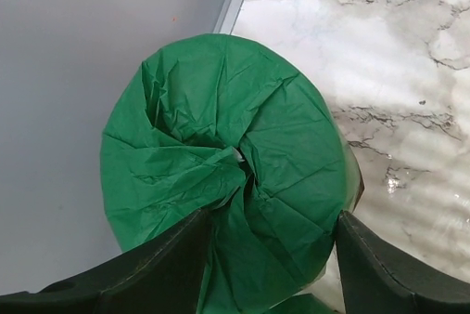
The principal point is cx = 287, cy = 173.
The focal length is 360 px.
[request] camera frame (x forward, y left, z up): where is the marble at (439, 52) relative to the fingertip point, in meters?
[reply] (0.083, -0.105, 0.097)
